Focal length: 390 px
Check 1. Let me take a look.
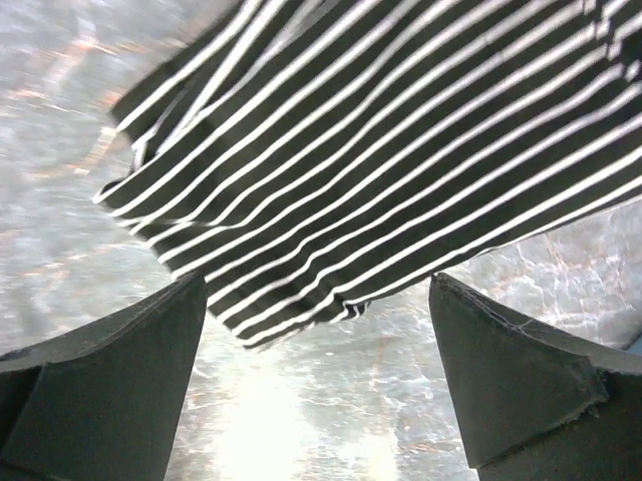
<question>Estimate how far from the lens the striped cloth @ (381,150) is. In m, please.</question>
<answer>0.182</answer>
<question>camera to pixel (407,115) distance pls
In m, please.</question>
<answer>0.175</answer>
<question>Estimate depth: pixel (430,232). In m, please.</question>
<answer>0.195</answer>
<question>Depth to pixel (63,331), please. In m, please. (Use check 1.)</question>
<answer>0.248</answer>
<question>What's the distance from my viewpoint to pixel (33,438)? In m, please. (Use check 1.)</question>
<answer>0.062</answer>
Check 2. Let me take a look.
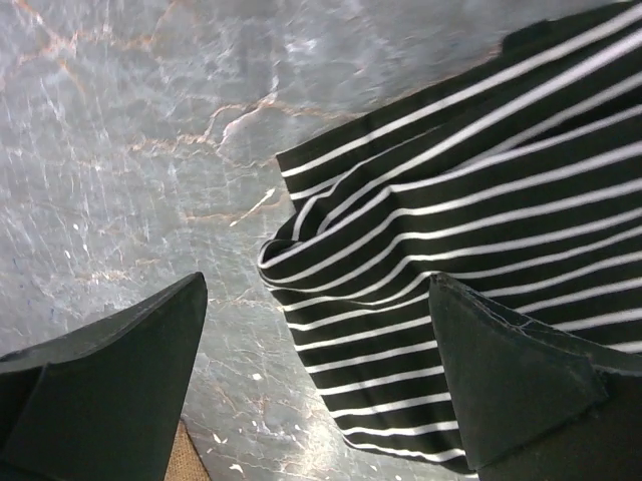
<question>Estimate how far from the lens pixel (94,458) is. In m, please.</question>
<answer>0.078</answer>
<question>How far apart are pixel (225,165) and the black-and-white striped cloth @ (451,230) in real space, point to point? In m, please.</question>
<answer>0.105</answer>
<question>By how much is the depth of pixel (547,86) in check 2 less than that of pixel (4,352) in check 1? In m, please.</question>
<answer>0.146</answer>
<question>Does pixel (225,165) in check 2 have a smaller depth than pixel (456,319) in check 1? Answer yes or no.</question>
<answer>no</answer>
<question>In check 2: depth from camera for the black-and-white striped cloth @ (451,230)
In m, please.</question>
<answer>0.135</answer>
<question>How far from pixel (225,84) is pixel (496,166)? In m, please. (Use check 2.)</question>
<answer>0.114</answer>
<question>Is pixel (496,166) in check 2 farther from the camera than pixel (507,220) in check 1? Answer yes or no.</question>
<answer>no</answer>
